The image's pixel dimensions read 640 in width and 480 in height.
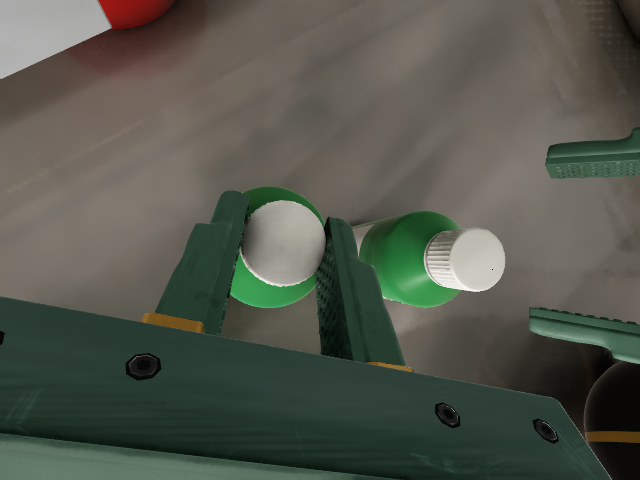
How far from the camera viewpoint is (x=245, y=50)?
1.087ft

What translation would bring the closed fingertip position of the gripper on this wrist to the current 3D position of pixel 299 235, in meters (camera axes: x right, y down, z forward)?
(0.007, 0.004, -0.016)

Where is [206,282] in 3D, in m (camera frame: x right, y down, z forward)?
(-0.028, 0.010, 0.093)

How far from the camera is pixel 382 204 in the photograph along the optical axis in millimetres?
355

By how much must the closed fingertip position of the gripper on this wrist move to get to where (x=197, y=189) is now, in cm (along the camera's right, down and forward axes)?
(-8.8, -3.7, 16.5)

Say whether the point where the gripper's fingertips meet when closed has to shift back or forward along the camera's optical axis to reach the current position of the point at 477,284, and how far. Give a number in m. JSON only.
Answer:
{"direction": "forward", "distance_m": 0.030}

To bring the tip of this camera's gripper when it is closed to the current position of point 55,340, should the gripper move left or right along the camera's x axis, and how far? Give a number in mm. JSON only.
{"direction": "left", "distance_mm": 23}

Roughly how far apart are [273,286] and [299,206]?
0.04 m

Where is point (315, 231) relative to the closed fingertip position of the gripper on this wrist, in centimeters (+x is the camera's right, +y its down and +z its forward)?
(1.3, 0.2, -1.4)

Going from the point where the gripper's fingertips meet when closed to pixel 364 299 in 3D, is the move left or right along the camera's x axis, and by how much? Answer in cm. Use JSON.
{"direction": "right", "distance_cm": 2.8}

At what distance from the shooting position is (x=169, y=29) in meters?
0.32

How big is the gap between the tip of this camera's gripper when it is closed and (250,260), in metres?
0.03

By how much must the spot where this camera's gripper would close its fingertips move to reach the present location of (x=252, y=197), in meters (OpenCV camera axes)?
(-0.016, -0.014, 0.021)

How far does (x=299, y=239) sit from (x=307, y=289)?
50 mm

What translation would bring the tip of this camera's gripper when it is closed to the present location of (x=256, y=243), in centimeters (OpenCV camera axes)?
(-0.8, 0.7, -1.9)

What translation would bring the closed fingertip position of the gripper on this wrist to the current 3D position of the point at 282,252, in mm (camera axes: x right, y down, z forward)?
(1, 10, -17)

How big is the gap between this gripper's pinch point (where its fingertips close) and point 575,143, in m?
0.13

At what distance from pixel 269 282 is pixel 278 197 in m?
0.05

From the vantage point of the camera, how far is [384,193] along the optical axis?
356 millimetres

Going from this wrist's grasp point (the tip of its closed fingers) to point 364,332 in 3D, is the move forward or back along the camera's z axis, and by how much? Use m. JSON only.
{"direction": "back", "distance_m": 0.056}
